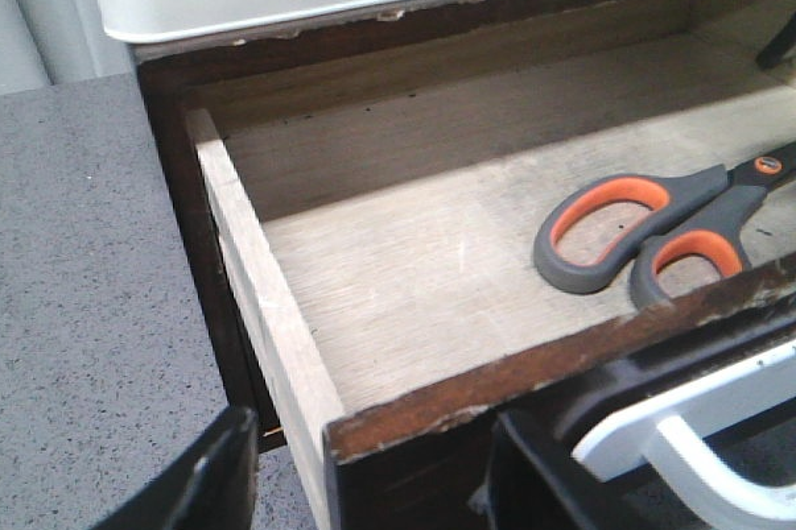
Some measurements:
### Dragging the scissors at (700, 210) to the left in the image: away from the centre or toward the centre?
Toward the centre

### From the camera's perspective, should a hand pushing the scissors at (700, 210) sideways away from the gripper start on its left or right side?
Left

